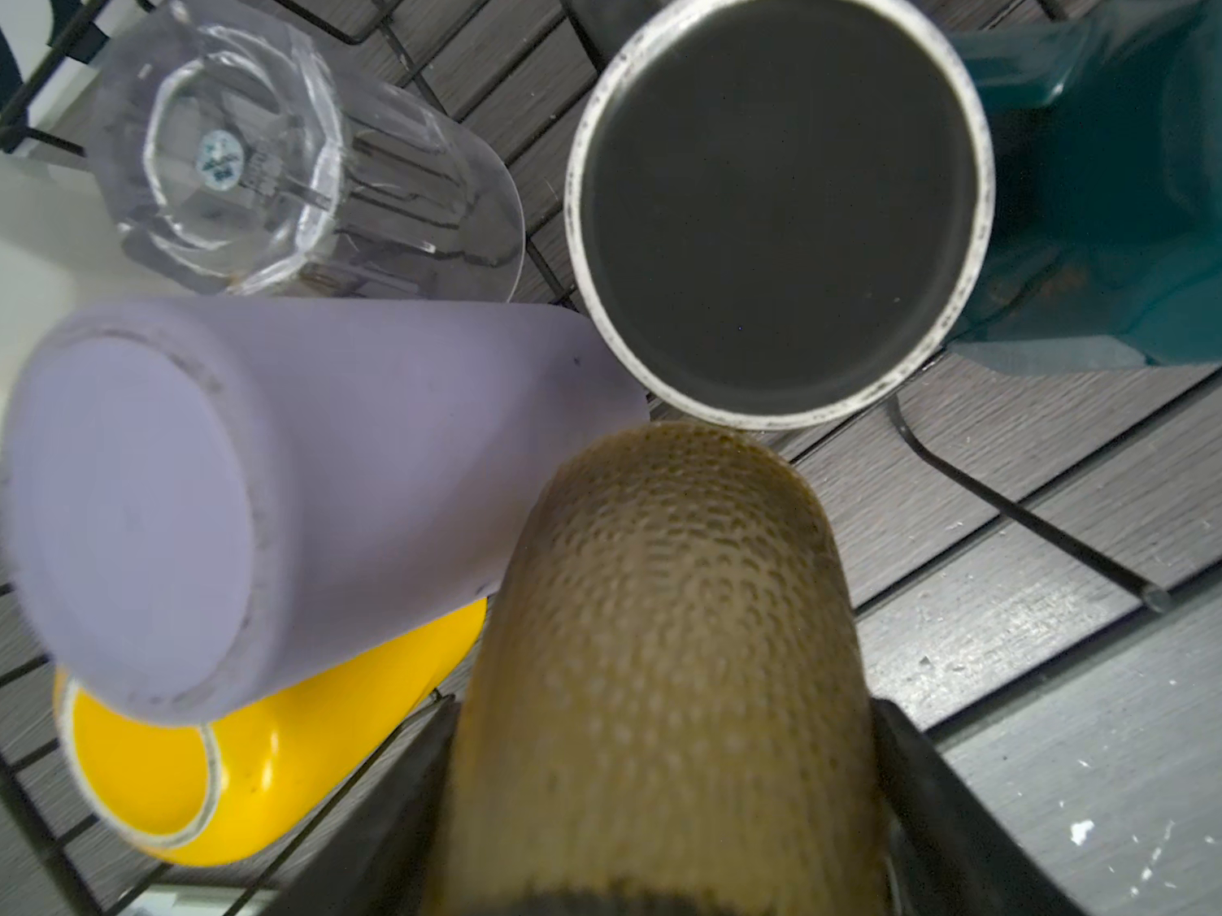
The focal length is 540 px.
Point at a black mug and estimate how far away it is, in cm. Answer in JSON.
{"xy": [780, 171], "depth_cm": 10.3}
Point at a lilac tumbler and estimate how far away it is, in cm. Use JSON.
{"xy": [276, 472], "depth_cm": 7.5}
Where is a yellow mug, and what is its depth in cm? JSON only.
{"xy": [200, 794], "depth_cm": 13.5}
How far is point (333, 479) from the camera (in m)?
0.082
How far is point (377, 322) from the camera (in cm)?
10.6
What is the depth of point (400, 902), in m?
0.070
